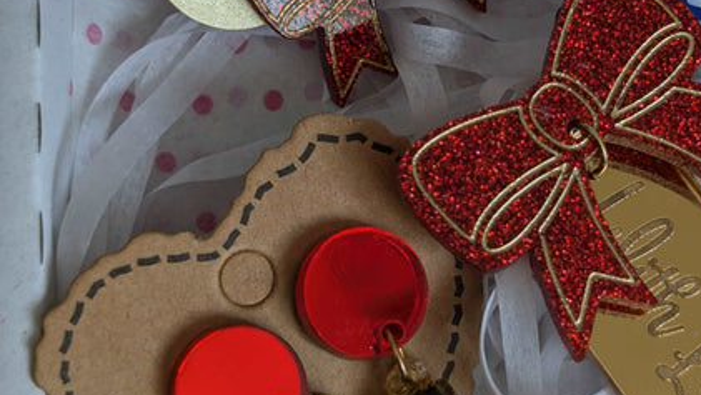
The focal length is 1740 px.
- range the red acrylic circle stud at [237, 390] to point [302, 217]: 2.0 cm
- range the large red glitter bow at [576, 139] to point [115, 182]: 5.3 cm
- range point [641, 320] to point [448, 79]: 3.9 cm
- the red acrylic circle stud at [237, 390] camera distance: 18.7 cm
